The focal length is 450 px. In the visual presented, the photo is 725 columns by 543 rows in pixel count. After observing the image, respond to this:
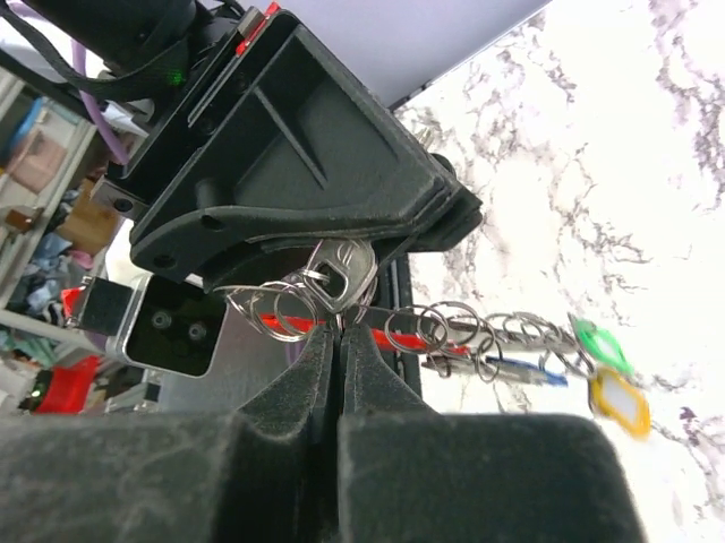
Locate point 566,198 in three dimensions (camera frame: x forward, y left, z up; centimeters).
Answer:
(43.2, -19.7, 7.5)

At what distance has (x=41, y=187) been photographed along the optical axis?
6.954 ft

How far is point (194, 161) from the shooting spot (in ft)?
0.486

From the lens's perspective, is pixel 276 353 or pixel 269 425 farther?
pixel 276 353

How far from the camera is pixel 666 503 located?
288mm

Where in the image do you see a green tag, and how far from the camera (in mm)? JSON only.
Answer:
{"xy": [597, 341], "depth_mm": 358}

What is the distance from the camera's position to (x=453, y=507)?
0.093 feet

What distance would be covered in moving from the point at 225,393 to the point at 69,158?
84.05 inches

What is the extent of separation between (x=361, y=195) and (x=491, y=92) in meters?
0.532

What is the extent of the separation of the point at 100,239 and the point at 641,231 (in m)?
2.409

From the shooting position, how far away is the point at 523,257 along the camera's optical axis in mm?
436

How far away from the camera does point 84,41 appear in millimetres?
186

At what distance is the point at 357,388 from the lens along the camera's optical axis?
0.087 meters

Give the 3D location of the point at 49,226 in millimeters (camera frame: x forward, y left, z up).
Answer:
(2140, 1544, 234)

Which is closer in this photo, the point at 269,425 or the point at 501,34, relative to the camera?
the point at 269,425

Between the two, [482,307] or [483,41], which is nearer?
[482,307]

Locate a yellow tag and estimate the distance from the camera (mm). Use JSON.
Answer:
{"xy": [621, 405], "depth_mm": 329}

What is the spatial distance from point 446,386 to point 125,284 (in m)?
0.315

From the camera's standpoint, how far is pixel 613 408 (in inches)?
13.03
